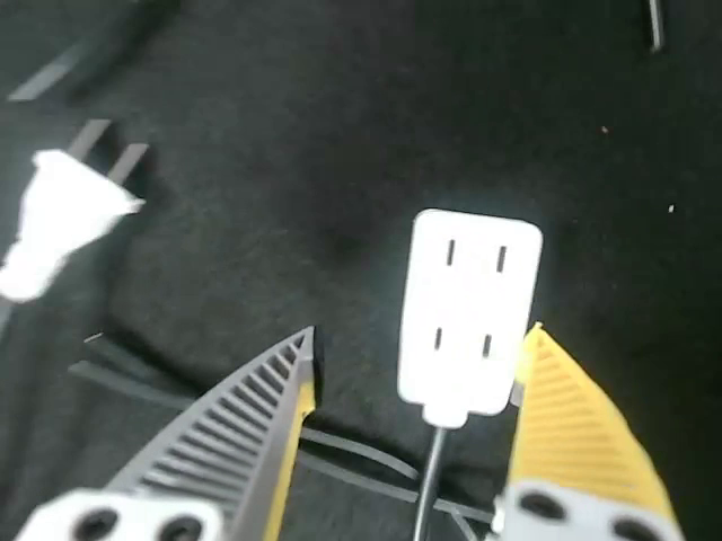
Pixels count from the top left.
Query: More than 9.4 centimeters between the camera and pixel (634, 238)? Return a boolean.
Result: true
Query: Work out how far the white outlet socket seen at (468, 306) is from the camera's viewpoint. Use cm. Tell me briefly.
Result: About 12.0 centimeters.
Query: Compute the depth of the loose two-prong plug seen at (56, 220) in camera coordinates. Use cm. Tell me briefly.
Result: I'd estimate 13.6 centimeters.
Query: Is pixel (410, 437) less than 9 centimeters from the camera? Return a boolean.
Result: false
Query: What is the depth value of pixel (239, 317) in cm? Tell me briefly.
Result: It's about 15.2 centimeters away.
Query: Pixel (296, 303) farther than pixel (499, 277) by in cm? Tell me briefly.
Result: by 3.2 centimeters
Query: depth of pixel (607, 469)
Use cm. Tell me briefly.
Result: Pixel (607, 469) sits about 8.0 centimeters away.
Query: Depth of pixel (408, 203) from the viewer in cm? Tell me briefly.
Result: About 13.9 centimeters from the camera.
